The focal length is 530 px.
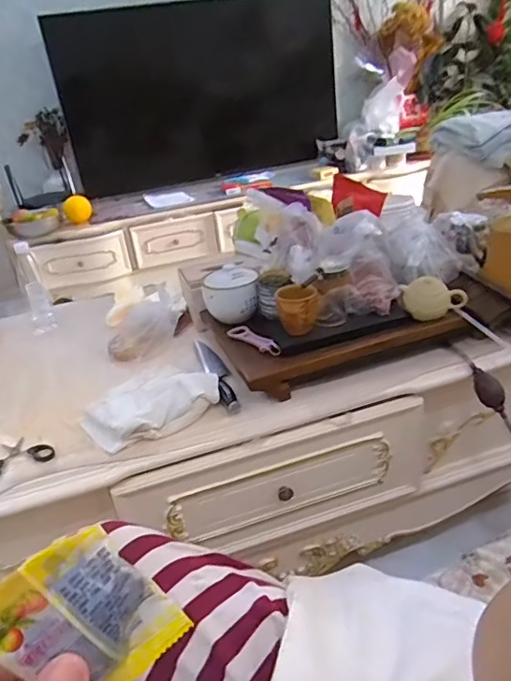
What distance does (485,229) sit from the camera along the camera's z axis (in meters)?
1.23

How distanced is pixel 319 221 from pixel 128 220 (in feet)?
5.69

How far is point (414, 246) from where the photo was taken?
1.17 meters

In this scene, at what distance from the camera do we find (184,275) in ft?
4.38

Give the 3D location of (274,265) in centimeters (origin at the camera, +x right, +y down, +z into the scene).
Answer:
(4.6, -18.2, 128.9)

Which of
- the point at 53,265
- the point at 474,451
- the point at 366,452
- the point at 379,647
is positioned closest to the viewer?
the point at 379,647

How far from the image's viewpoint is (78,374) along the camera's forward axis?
1.11 metres

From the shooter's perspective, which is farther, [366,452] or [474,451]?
[474,451]

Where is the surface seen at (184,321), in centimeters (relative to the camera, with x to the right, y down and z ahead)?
(-17.3, -4.7, 130.7)

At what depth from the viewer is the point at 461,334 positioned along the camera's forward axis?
40.78 inches

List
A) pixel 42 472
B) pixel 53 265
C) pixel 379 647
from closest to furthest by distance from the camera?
pixel 379 647 → pixel 42 472 → pixel 53 265

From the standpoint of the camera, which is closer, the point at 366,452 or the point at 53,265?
the point at 366,452

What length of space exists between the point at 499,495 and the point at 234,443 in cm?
69.4

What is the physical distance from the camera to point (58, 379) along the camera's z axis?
3.630ft

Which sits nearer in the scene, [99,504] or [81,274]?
[99,504]

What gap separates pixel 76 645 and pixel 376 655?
1.052 feet

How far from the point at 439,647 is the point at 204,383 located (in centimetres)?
56.9

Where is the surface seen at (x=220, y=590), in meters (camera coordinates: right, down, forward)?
(-0.031, 0.224, 0.479)

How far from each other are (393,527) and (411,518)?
44 millimetres

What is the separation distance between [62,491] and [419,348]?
68.4cm

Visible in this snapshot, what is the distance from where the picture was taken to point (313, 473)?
996 millimetres

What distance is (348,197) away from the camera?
1417 millimetres

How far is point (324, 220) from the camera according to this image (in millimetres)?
1213
